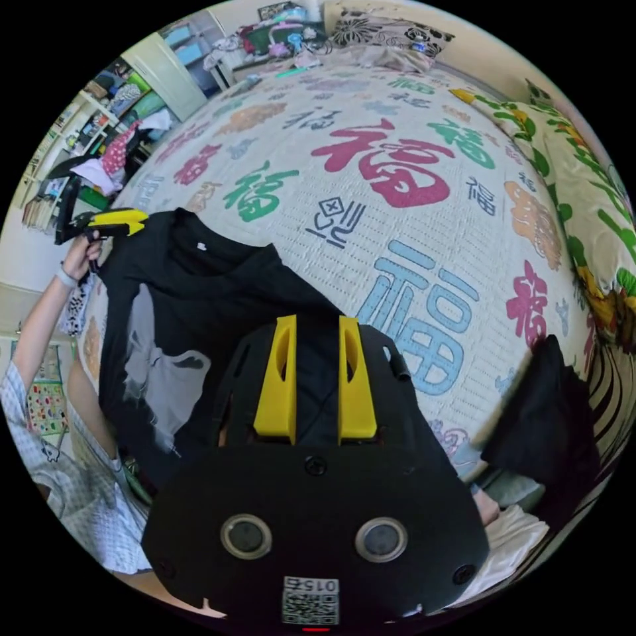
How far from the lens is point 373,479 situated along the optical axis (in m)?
0.041

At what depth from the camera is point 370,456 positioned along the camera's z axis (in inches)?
1.85

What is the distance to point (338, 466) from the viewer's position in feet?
0.146
